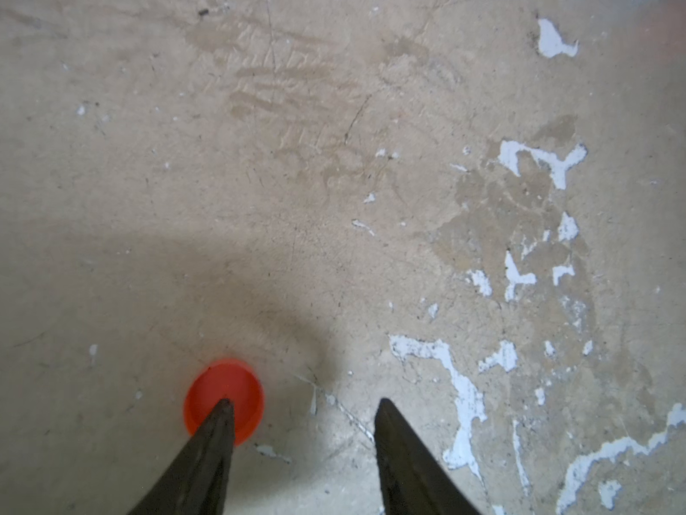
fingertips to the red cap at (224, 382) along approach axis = 0.008 metres
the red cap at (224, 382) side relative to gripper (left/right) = left
